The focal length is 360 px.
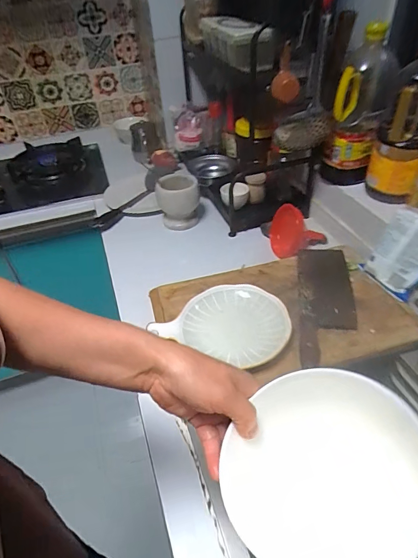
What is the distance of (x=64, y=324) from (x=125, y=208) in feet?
2.582

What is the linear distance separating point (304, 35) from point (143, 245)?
0.608 m

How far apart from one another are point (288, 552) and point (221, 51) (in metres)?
0.942

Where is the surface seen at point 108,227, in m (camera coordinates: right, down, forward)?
(-0.272, -0.140, 0.977)

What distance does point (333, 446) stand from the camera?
0.911 ft

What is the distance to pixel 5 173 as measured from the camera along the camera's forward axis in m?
1.268

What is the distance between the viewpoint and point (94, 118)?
4.841 ft

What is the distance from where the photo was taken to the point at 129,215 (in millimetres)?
993

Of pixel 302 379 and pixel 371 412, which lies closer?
pixel 371 412

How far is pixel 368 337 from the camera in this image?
0.611m

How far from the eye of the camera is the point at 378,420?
271 mm

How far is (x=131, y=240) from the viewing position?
1.014 metres

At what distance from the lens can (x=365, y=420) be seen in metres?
0.277

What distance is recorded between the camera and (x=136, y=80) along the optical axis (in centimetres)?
131.2

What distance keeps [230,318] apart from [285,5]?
56.9 cm

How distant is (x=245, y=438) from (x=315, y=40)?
2.290ft

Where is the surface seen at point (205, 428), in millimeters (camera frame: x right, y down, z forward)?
(-3, 131, 319)

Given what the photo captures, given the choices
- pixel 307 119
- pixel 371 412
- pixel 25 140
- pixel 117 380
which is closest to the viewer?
pixel 371 412

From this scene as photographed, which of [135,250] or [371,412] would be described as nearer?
[371,412]

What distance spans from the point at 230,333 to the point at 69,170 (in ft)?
2.907

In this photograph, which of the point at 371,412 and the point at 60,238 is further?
the point at 60,238

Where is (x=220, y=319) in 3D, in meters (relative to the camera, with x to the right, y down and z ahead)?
(0.021, 0.074, 0.664)

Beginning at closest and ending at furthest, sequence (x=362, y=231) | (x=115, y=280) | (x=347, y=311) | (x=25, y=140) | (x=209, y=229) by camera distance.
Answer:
(x=347, y=311) < (x=362, y=231) < (x=209, y=229) < (x=115, y=280) < (x=25, y=140)
